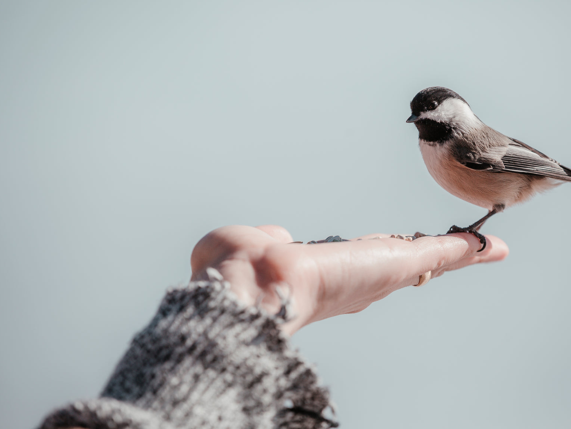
How far from the surface at [215, 338] is the gray knit sweater sleeve at [204, 373], in m?
0.016m
What's the distance to the surface at [269, 352] from the camera position, in m?
0.262m
How far off is the gray knit sweater sleeve from whoever took this picture, in m?
0.252m
Tell me the distance from the viewpoint to the surface at [222, 337]. Use m.
0.257m
